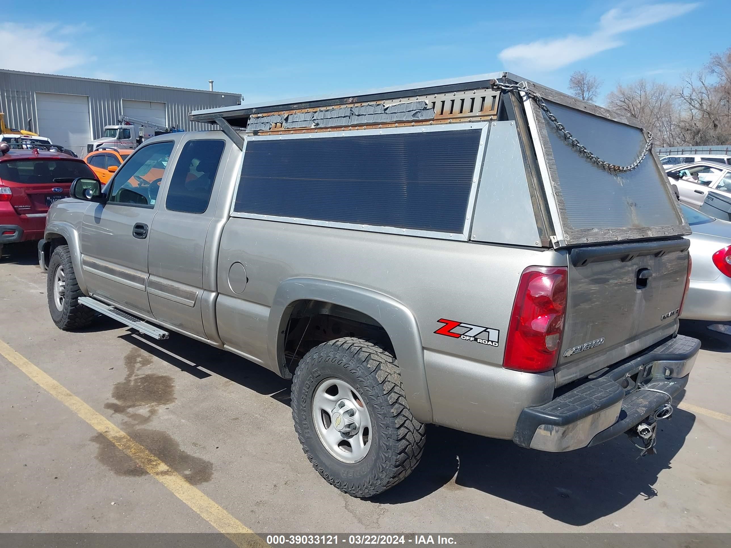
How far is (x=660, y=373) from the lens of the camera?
11.1 feet

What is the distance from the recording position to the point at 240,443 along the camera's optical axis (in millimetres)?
3863

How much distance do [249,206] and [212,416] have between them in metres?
1.59

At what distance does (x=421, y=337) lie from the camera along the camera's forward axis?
9.29 ft

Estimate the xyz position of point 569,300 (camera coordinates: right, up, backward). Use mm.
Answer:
(927, -122, -2609)

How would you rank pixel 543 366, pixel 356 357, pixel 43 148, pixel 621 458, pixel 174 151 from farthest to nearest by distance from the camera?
pixel 43 148 > pixel 174 151 > pixel 621 458 > pixel 356 357 > pixel 543 366

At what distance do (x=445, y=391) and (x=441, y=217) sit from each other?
0.86m

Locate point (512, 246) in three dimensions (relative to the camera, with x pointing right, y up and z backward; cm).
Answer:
(68, 13, -264)

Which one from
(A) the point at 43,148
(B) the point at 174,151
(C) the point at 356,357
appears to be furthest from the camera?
(A) the point at 43,148

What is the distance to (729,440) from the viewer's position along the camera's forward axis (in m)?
4.14

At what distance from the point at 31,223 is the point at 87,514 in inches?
282

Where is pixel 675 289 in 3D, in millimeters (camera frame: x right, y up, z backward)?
(1908, -93, -3539)

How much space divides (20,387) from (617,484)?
177 inches

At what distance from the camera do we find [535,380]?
257 cm

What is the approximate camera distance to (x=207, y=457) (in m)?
3.68

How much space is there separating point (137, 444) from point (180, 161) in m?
2.18

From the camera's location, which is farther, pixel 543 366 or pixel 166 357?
pixel 166 357

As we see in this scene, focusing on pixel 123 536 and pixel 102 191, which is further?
pixel 102 191

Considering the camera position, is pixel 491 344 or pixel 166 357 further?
pixel 166 357

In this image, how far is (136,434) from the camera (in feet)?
12.9

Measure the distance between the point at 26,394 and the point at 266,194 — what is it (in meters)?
2.57

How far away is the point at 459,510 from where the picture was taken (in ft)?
10.5

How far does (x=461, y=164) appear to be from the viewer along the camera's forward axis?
2.88m
